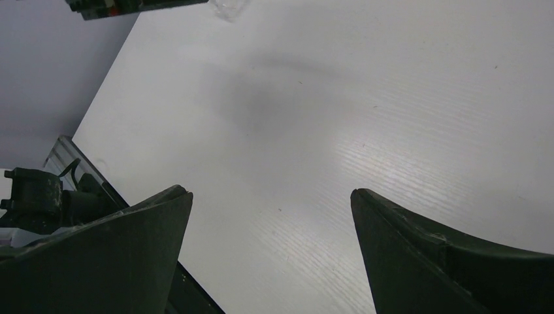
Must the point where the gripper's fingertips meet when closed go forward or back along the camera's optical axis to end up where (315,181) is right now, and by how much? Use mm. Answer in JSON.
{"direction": "forward", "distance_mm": 183}

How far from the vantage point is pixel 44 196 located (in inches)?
16.36

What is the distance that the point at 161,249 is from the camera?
11.2 centimetres

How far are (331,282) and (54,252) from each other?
28.0 cm

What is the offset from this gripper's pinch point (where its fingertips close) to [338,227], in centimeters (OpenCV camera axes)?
(7.1, 5.9, 15.6)

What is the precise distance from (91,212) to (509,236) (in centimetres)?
57.6

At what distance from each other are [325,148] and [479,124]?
15.4 cm

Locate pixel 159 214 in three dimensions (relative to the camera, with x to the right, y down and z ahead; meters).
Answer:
(-0.045, 0.023, 0.109)

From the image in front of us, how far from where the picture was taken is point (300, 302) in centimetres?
30.4

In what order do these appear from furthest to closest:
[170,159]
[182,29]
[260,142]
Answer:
[182,29], [170,159], [260,142]

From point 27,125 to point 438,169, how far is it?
0.81 m

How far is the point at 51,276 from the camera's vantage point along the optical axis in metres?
0.06

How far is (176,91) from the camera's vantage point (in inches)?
20.01

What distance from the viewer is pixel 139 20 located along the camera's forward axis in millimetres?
646

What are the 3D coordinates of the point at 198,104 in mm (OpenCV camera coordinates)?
(-128, -85, 470)

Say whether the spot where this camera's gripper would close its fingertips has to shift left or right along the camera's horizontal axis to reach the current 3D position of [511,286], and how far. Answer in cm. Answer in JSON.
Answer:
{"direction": "right", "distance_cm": 4.6}

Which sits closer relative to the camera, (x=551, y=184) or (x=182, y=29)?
(x=551, y=184)

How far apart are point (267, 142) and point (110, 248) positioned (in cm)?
30.8

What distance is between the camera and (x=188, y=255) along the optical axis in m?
0.40

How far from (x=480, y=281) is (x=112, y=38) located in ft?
2.63

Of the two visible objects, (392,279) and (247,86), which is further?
(247,86)

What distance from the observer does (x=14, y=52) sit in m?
0.56

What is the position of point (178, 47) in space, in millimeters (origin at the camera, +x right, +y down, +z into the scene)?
(-186, -209, 543)

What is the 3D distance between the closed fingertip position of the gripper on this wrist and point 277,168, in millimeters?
213

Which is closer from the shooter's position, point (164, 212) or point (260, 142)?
point (164, 212)

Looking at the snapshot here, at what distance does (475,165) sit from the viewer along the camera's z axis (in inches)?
10.17

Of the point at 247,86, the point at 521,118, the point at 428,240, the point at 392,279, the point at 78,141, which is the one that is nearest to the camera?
the point at 428,240
